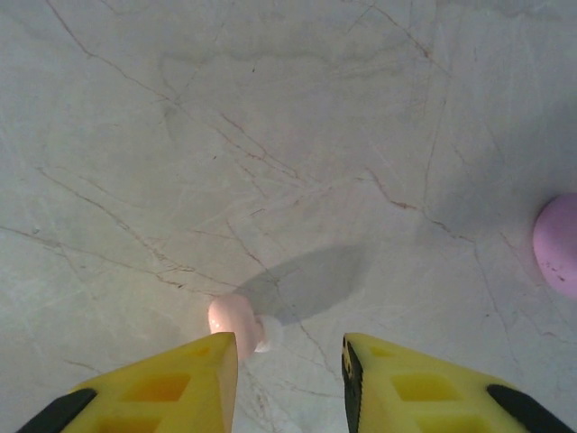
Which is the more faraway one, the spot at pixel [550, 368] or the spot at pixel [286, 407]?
The spot at pixel [550, 368]
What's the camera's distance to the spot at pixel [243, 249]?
About 0.115 m
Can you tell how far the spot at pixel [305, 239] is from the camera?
About 0.122 m
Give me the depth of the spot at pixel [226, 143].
About 0.104 m
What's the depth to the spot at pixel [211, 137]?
About 0.102 m
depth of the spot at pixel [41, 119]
About 0.086 m
